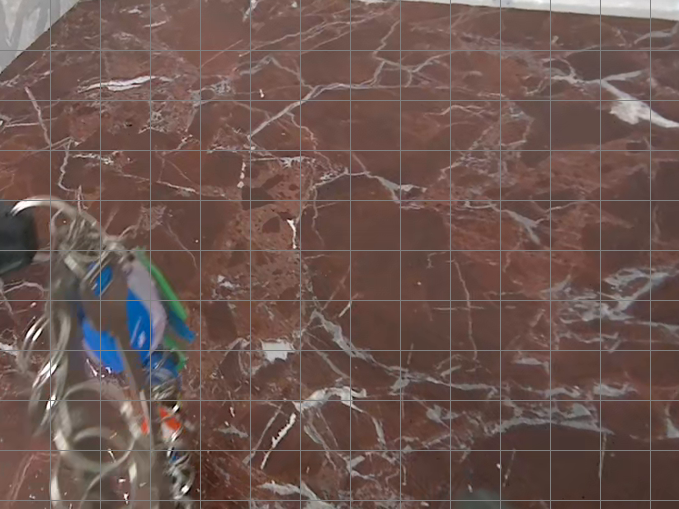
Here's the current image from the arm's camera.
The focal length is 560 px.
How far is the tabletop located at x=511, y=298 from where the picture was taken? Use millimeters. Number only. 385
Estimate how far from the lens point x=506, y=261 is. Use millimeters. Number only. 400
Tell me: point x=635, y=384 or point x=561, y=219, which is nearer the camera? point x=635, y=384
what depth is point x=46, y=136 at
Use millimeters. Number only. 547
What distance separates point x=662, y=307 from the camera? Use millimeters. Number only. 375
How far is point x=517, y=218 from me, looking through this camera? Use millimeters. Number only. 418
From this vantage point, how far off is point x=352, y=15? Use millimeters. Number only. 584
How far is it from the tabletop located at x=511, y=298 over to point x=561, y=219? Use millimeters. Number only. 66
